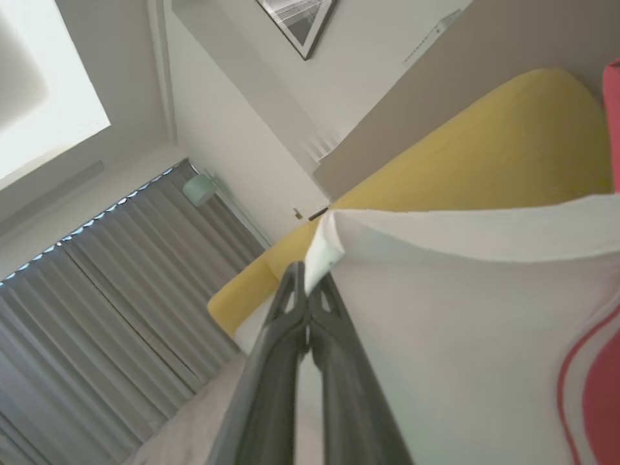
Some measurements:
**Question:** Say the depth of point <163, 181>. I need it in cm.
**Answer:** 345.2cm.

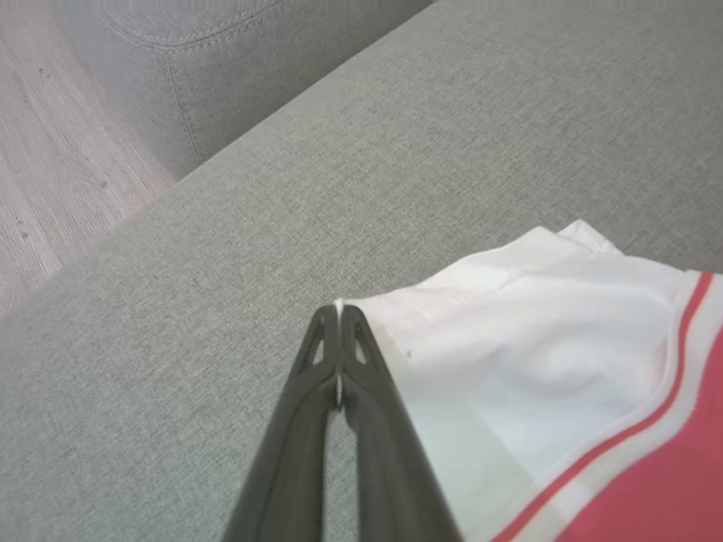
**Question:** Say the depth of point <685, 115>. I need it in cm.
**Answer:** 19.1cm.

